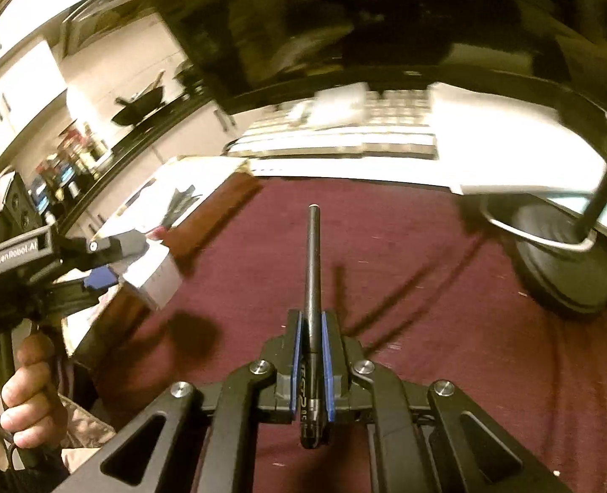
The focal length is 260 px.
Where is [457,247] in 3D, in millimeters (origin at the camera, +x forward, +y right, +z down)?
(168, 113, 0)

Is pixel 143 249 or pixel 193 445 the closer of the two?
pixel 193 445

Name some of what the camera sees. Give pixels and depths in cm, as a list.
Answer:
- thin black pen [313, 266]: 14.2 cm
- dark red cloth [399, 266]: 17.7 cm

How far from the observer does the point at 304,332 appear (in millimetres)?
113

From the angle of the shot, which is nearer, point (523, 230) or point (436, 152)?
point (523, 230)

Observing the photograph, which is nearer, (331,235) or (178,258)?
(331,235)

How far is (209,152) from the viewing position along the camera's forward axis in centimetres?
112.9

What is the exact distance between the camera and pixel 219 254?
0.256 metres

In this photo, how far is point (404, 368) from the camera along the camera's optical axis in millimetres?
130

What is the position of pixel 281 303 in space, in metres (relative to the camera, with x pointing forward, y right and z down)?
(0.191, -0.016, 0.043)

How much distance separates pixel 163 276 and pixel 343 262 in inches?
5.19

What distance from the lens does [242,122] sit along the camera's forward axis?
1222 mm

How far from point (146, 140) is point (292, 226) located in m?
0.989

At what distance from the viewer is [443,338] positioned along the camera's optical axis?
132mm

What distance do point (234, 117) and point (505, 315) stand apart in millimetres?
1353

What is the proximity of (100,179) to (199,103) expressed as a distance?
0.562m

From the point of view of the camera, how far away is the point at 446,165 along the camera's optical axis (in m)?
0.178

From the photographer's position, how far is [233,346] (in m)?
0.180
